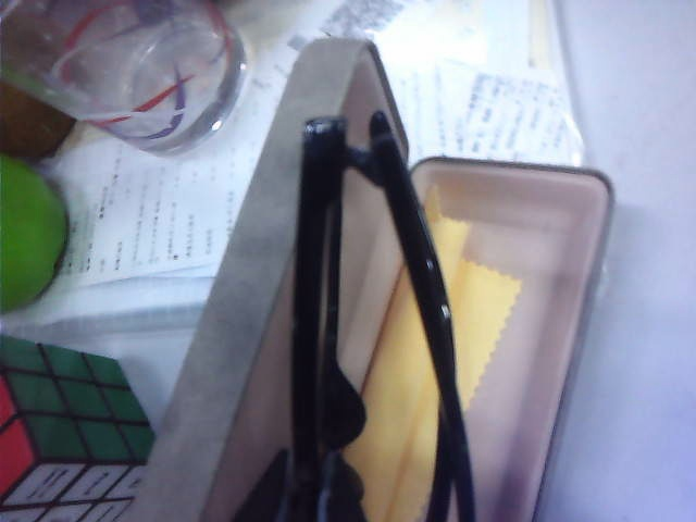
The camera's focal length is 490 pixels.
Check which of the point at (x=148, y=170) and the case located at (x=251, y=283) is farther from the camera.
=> The point at (x=148, y=170) is deeper.
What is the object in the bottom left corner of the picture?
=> It is a puzzle cube, like a Rubik's Cube.
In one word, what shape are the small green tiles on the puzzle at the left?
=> Square
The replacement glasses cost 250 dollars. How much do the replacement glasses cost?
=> The replacement glasses cost 250 dollars.
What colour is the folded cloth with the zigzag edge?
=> The folded cloth is yellow.
